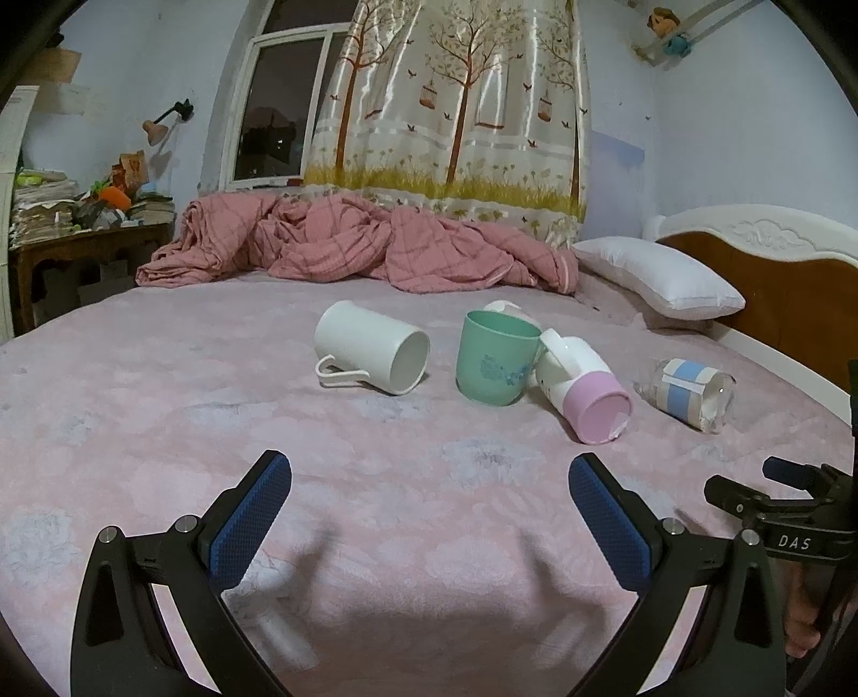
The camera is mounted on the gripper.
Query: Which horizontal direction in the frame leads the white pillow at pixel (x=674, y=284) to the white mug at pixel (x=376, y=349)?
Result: Left.
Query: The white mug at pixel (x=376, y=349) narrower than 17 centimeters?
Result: Yep.
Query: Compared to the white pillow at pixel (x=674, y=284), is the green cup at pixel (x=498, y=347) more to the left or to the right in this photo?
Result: Left.
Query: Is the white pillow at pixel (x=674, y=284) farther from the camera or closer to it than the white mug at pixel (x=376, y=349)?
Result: Farther.
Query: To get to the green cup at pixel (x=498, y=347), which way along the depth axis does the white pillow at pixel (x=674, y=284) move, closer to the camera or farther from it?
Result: Closer.
